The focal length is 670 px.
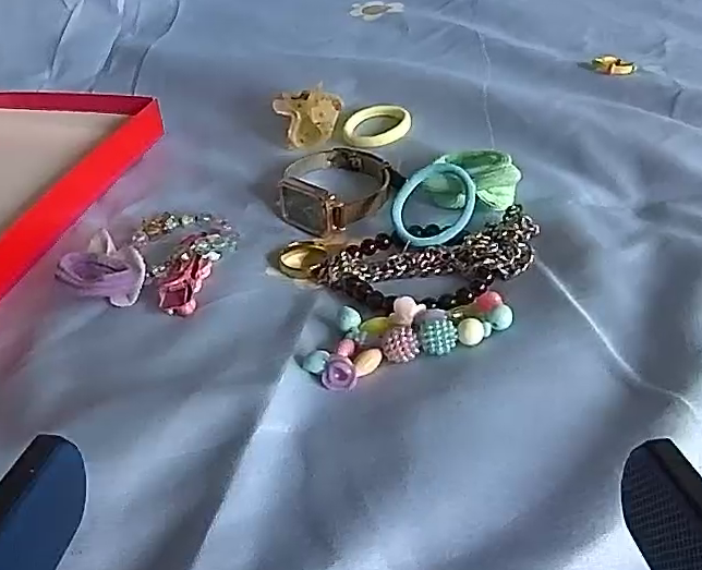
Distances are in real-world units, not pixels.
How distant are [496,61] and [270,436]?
12.25 inches

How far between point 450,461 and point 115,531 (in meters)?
0.106

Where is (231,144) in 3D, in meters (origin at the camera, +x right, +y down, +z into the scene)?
(-0.074, -0.087, 0.404)

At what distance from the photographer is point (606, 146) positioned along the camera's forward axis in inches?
12.51

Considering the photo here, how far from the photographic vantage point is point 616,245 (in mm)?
270

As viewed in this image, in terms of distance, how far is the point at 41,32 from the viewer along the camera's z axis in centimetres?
62.1

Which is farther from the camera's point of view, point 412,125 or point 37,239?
point 412,125

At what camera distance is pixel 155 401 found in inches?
9.06

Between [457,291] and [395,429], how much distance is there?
0.250 feet

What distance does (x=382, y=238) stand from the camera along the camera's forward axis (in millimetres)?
305

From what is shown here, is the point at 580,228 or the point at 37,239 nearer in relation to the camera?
the point at 580,228

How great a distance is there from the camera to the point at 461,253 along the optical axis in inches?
11.21

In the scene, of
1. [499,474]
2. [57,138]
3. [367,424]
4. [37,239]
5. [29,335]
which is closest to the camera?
[499,474]

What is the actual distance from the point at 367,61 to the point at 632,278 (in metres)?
0.252

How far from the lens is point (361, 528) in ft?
0.590

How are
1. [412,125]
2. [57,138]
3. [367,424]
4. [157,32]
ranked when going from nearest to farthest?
[367,424]
[412,125]
[57,138]
[157,32]

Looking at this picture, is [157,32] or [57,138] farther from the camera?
[157,32]

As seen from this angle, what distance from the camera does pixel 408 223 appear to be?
0.315 m

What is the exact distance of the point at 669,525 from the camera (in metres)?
0.091

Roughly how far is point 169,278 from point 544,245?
0.165 metres

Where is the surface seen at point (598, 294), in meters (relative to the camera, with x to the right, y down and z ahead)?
(0.096, 0.004, 0.248)

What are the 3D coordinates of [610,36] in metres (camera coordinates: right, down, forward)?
(0.191, -0.180, 0.440)

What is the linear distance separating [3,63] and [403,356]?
60.9 centimetres
